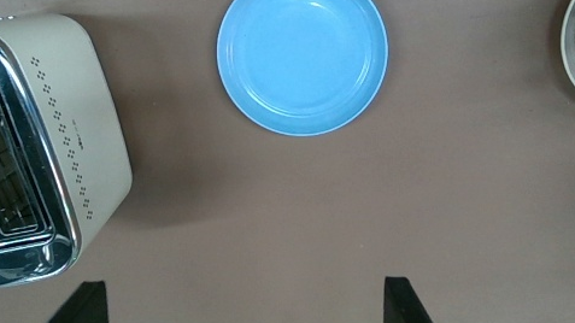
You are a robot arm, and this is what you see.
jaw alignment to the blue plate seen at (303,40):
4 cm right / 11 cm up
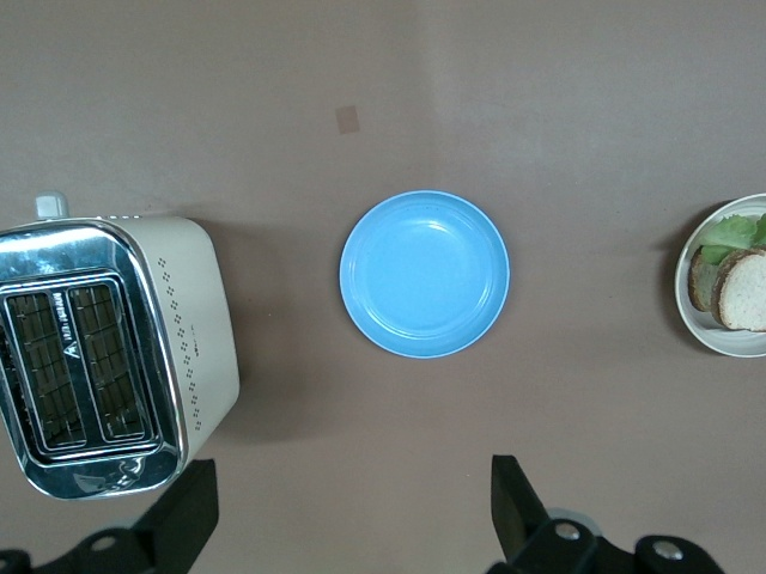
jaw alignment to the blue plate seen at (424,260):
5 cm right / 7 cm up
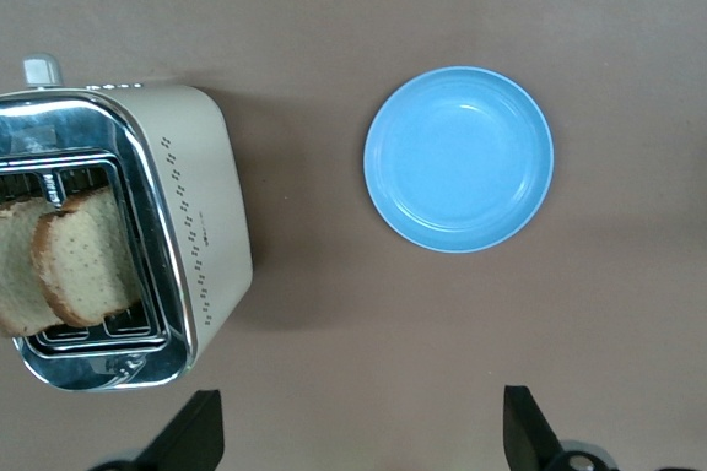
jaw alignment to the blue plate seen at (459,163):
8 cm right / 9 cm up
